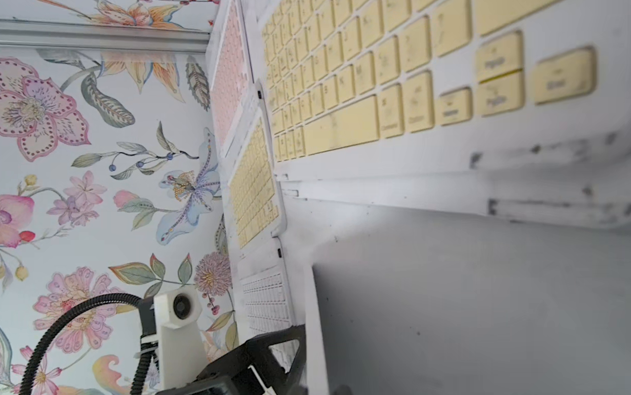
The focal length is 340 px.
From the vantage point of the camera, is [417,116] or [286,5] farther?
[286,5]

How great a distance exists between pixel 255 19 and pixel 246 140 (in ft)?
0.413

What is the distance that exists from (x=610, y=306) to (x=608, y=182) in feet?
0.112

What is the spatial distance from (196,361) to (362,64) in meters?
0.266

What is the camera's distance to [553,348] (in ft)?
0.346

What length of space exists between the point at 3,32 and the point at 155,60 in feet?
0.747

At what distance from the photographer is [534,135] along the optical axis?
0.286ft

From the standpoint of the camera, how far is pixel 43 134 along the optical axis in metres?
0.625

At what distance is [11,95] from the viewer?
604 millimetres

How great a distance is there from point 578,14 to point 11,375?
87.7 cm

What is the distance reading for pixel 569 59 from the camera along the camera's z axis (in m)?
0.078

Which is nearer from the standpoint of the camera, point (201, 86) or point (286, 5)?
point (286, 5)

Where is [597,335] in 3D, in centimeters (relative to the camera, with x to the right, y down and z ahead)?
(7.9, 3.6, 9.4)

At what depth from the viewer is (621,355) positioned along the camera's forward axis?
8.9 cm

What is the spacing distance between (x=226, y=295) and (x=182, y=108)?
384 mm

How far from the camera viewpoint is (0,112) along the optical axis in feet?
1.966

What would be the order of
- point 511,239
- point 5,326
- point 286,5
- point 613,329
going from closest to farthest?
point 613,329 < point 511,239 < point 286,5 < point 5,326

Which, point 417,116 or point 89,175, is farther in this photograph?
point 89,175

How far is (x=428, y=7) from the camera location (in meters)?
0.119

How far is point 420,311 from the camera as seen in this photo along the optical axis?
0.162m

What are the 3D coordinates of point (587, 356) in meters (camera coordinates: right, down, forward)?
(0.078, 0.043, 0.096)

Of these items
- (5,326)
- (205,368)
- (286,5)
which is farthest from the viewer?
(5,326)

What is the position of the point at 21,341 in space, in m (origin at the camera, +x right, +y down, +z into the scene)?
(-0.532, 0.245, 0.618)
